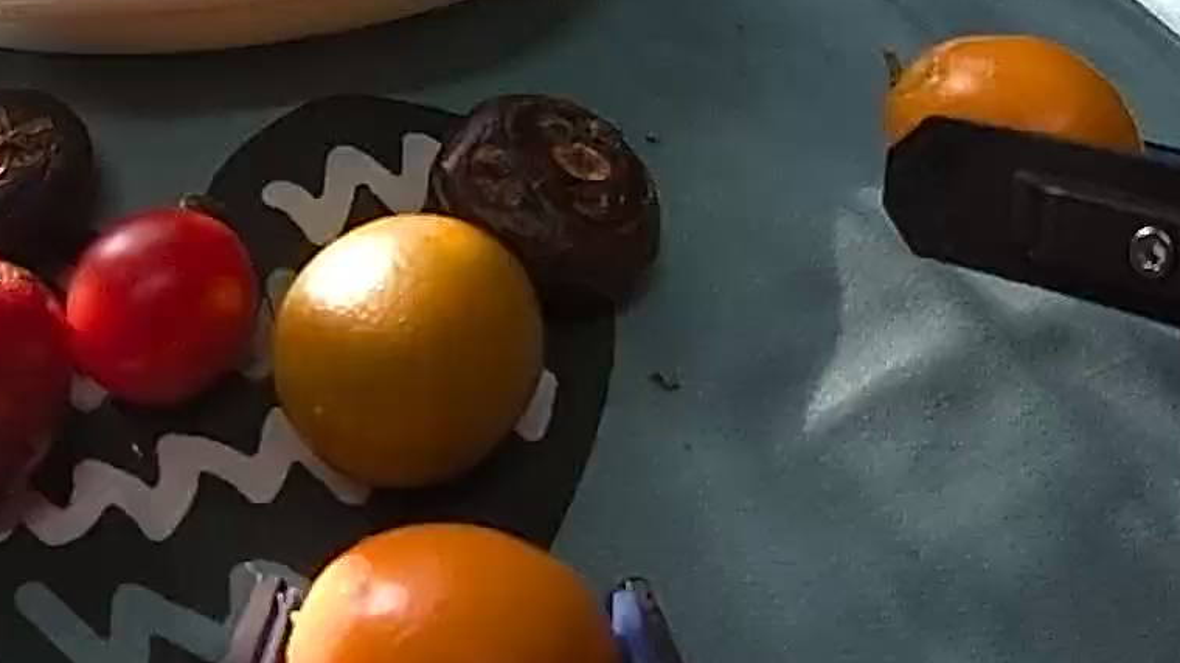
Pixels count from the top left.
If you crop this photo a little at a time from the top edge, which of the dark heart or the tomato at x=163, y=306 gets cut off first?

the tomato

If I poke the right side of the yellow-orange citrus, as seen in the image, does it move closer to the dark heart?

yes

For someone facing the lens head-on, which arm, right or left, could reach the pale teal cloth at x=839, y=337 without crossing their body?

left

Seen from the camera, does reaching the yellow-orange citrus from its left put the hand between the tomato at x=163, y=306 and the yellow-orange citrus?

yes

